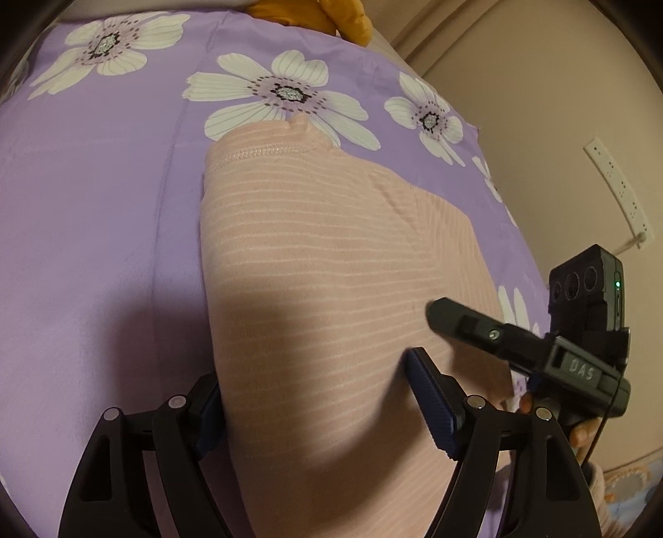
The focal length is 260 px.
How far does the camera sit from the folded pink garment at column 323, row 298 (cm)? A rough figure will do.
10 cm
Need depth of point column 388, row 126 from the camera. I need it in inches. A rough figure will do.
13 in
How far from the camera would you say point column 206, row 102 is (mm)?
163 mm
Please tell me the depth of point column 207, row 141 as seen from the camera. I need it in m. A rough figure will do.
0.15 m
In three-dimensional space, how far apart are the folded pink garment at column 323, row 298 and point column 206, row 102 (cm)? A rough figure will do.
21 cm
